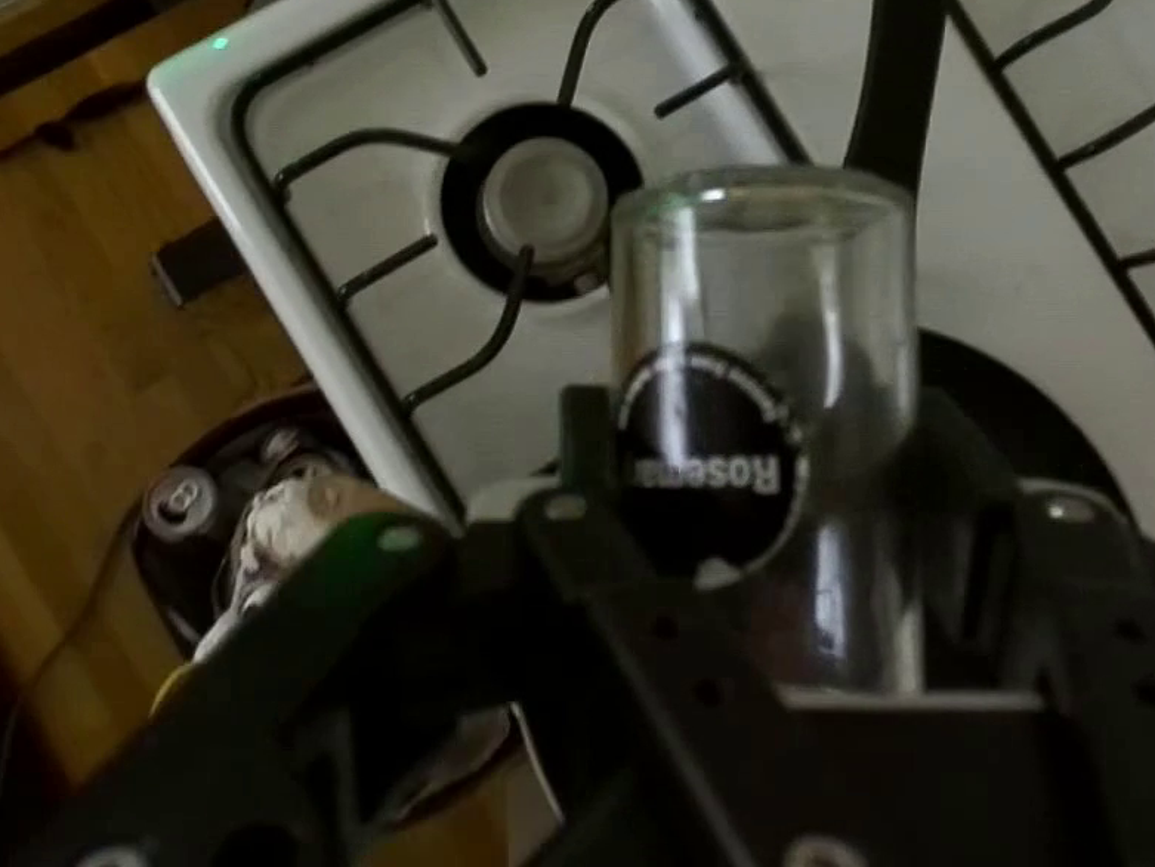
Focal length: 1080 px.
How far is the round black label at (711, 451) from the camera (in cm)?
14.2
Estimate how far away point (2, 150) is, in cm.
140.5
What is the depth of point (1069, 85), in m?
0.532
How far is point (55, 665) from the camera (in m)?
1.373
